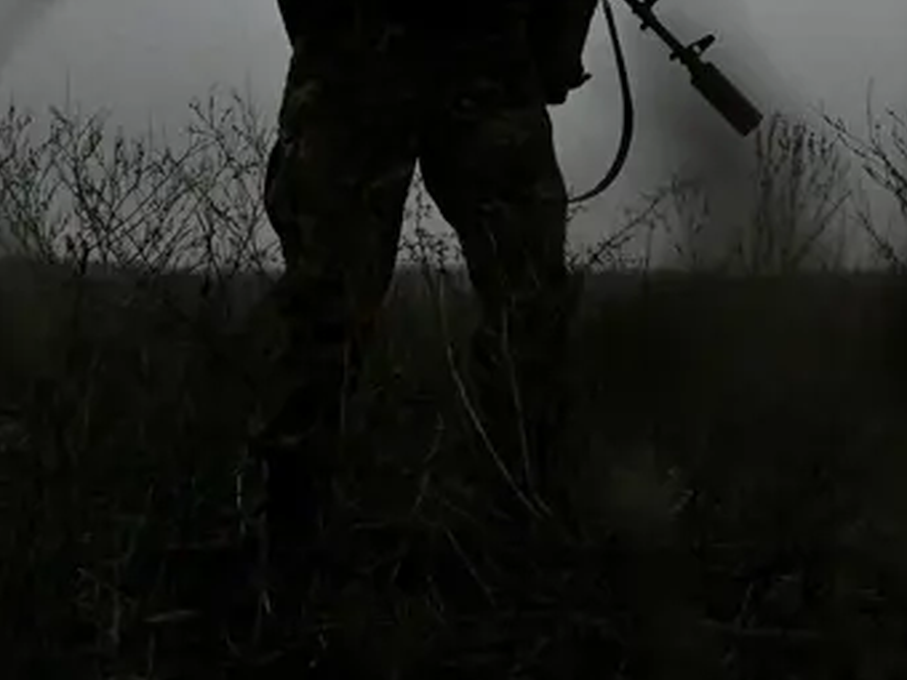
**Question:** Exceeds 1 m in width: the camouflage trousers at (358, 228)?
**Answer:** no

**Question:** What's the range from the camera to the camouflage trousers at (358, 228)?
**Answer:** 4.88 m

